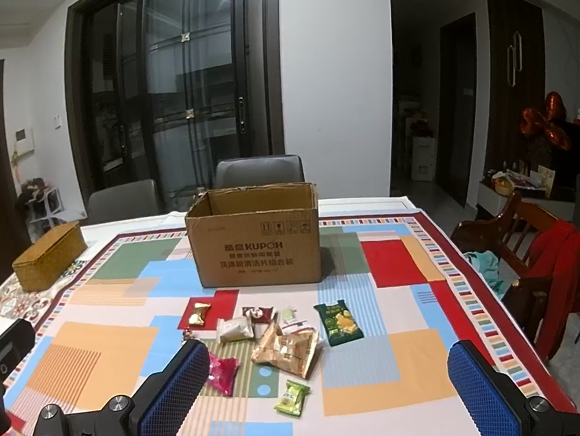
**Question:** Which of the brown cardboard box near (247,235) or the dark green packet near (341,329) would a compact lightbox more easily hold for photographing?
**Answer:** the dark green packet

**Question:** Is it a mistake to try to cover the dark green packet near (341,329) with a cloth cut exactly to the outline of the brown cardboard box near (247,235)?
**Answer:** no

